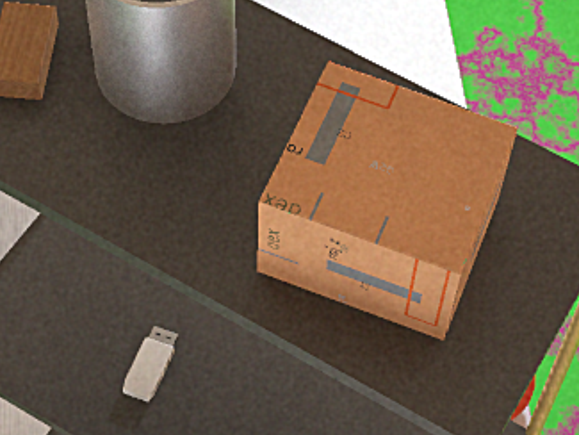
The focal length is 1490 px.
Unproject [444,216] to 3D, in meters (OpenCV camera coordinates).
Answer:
(0.066, 0.000, 0.632)

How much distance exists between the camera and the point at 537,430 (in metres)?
0.963

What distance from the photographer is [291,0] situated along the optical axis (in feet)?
5.088

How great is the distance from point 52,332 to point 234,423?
0.450 feet

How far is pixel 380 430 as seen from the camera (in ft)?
3.204

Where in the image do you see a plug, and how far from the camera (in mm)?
[150,364], 988 mm

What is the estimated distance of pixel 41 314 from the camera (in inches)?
39.88

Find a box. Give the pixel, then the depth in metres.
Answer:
(383,198), 0.636 metres

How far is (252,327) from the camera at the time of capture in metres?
0.681

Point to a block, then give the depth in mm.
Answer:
(22, 50), 729 mm

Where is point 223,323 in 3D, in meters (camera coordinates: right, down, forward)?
(-0.044, 0.071, 1.013)

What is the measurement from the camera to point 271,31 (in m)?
0.759

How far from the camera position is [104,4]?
66.2 centimetres

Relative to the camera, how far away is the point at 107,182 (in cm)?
71.1
